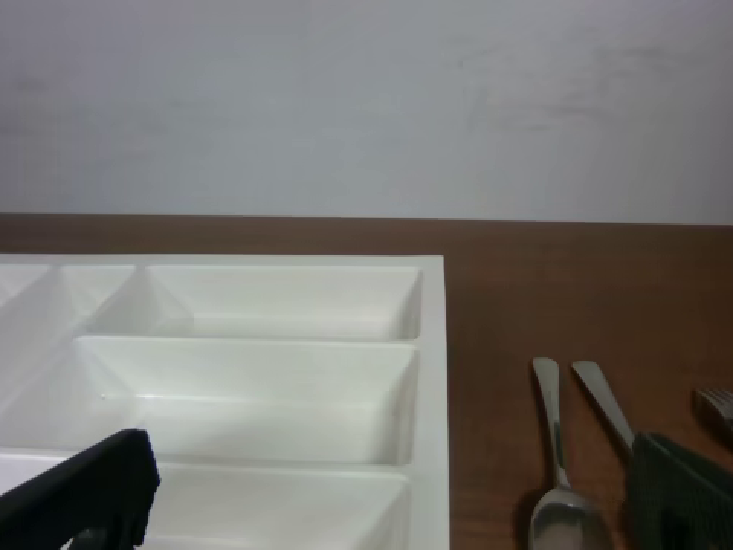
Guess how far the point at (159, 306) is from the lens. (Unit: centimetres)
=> 44.5 centimetres
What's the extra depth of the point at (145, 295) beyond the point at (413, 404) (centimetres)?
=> 14.6 centimetres
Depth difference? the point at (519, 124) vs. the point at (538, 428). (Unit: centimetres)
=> 23.3 centimetres
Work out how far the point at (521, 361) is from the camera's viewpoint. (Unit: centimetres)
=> 37.6 centimetres
